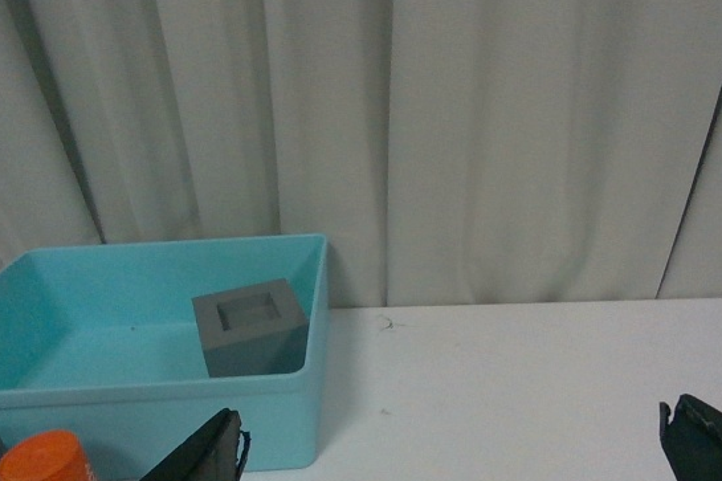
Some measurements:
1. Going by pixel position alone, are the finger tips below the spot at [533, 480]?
no
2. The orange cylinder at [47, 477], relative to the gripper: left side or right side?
left
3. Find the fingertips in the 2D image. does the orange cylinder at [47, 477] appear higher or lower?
lower
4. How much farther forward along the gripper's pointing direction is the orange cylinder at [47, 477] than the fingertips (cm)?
14.3 centimeters
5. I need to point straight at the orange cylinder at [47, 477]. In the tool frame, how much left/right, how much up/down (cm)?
21.7 centimeters to the left and 18.5 centimeters down
